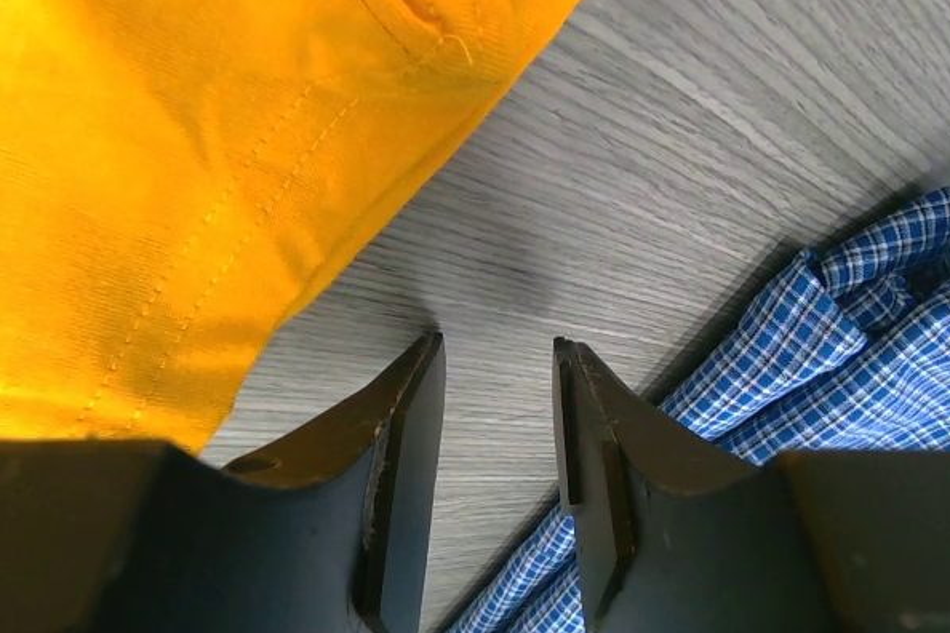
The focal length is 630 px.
### What is the forward (approach-axis) distance from the jaw tips to the blue checked cloth at [882, 342]? No need to be exact.
Still 17 mm.

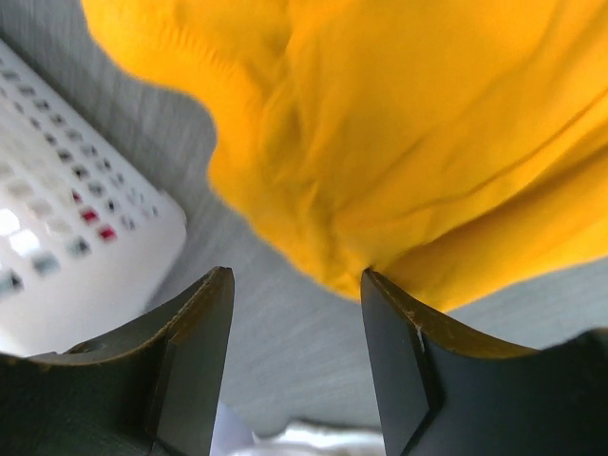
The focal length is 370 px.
### What is the forward (approach-axis) distance from the jaw tips to the cloth at [416, 140]? No need to be exact.
Still 18 mm.

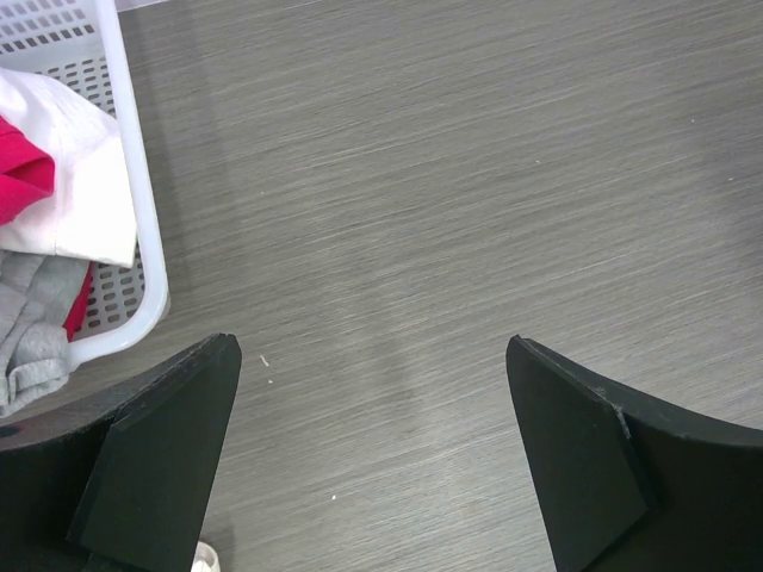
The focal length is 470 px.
### What is the forward (approach-axis) distance from the jaw tips to the cloth at [86, 221]? No need to be exact.
Still 158 mm.

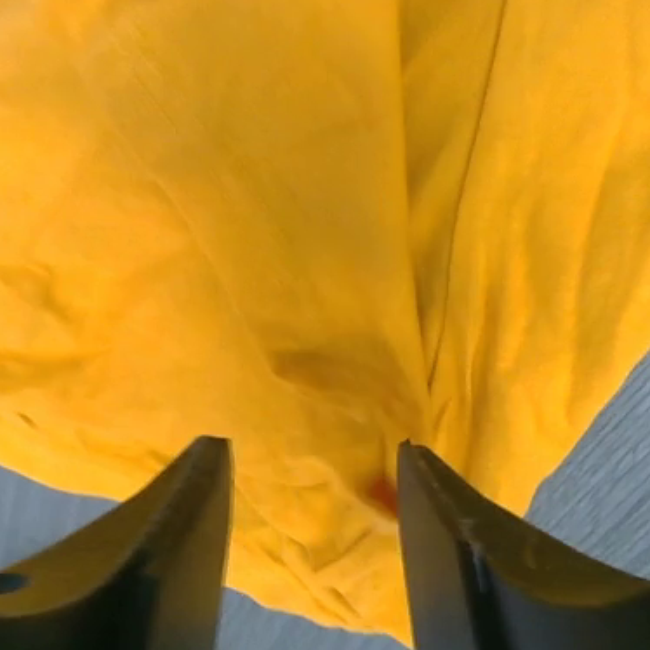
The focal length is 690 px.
### What is the forward (approach-axis) distance from the jaw tips to the cloth at [320, 207]? No need to be exact.
Still 54 mm.

